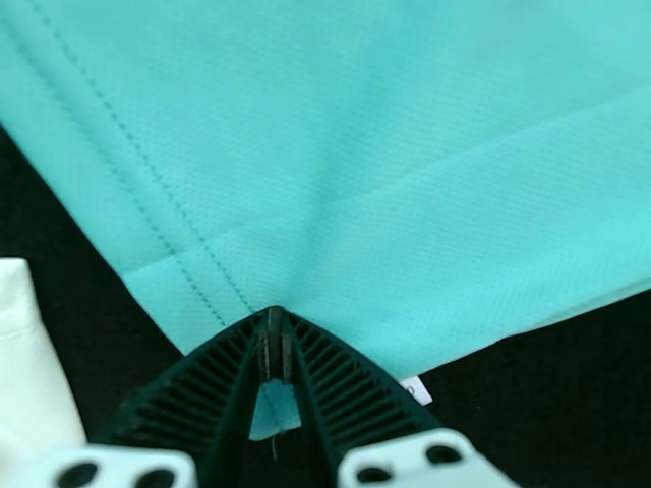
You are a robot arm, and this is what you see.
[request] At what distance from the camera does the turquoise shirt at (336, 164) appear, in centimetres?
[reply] 12.3 cm.
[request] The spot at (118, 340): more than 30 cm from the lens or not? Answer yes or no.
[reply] No.
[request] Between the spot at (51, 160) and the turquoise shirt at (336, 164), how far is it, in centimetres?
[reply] 7.4 cm.
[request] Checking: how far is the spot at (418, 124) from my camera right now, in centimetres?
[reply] 12.1 cm.
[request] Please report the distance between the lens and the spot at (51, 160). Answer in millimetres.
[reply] 121 mm.
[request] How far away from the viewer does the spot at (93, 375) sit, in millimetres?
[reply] 145 mm.
